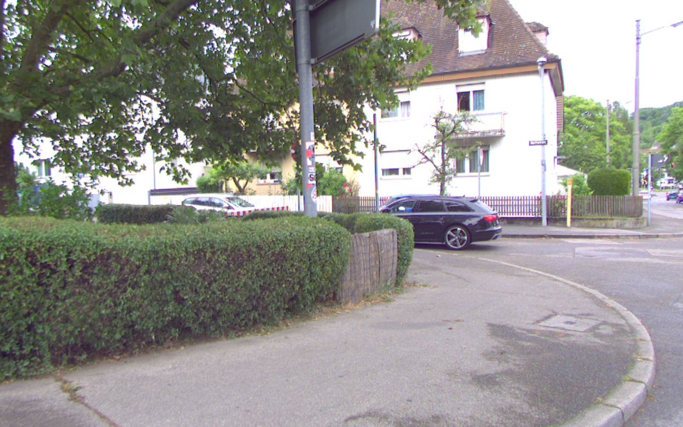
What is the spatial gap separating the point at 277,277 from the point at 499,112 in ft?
72.9

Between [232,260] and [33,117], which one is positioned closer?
[232,260]

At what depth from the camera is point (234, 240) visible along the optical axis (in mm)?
4843

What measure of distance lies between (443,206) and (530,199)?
11860mm

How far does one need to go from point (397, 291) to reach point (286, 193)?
19116 millimetres

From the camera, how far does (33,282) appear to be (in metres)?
3.82

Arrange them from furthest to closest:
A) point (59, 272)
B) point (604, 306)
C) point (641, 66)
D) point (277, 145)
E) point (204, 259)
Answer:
1. point (641, 66)
2. point (277, 145)
3. point (604, 306)
4. point (204, 259)
5. point (59, 272)

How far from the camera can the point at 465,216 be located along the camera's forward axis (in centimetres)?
1575

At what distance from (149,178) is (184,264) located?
31837 mm

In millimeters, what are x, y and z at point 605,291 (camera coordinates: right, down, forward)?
(3879, 1111, 8913)

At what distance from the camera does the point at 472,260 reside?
11967 millimetres

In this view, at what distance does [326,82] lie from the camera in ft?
31.0

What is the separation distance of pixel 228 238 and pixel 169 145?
7.32 m

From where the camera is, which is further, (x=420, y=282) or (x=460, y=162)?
(x=460, y=162)

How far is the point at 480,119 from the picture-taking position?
85.4 ft

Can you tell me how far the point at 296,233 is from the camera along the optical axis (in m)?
5.50

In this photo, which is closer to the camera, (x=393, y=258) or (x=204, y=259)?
(x=204, y=259)

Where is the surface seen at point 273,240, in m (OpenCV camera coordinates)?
(-0.65, 0.25, 5.22)

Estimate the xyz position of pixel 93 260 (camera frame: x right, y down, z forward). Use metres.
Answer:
(-1.86, 0.34, 3.95)

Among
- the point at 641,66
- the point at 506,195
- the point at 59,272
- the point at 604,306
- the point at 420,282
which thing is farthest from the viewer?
the point at 641,66

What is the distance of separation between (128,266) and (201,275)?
2.67 feet

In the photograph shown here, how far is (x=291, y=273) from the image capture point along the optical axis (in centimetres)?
559

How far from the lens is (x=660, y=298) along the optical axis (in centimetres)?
906
